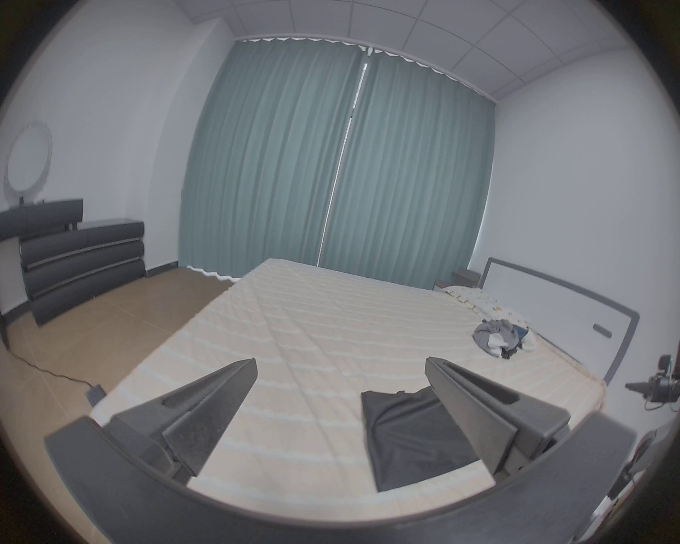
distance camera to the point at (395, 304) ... 104 cm
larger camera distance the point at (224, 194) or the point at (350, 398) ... the point at (224, 194)
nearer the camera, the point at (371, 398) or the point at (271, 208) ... the point at (371, 398)
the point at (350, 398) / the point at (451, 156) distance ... 222 cm
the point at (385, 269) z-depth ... 185 cm
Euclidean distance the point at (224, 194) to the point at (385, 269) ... 181 cm
